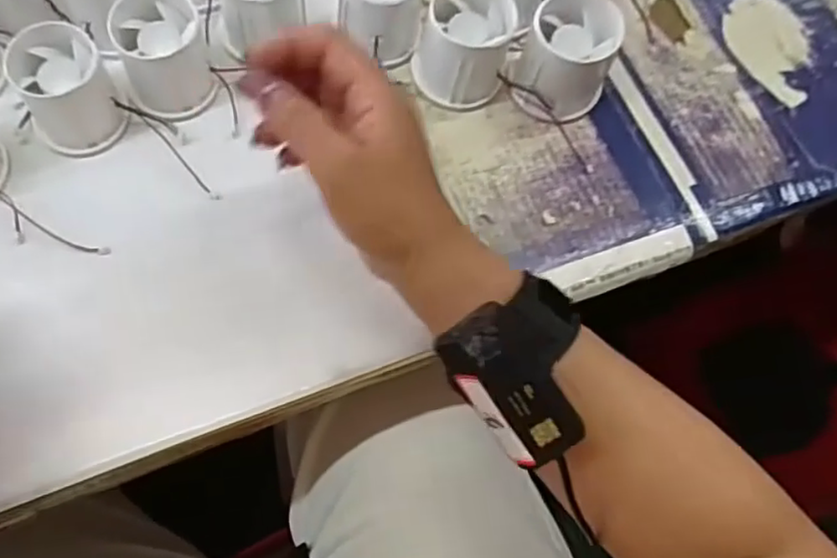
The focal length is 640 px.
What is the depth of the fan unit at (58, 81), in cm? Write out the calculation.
Edges: (30, 25), (102, 152)
True span ≈ 8.6 cm
Apparent span = √((102 − 30)² + (152 − 25)²) = 146 px
Distance = focal length × true span / apparent span = 640 × 8.6 / 146 = 37.7 cm
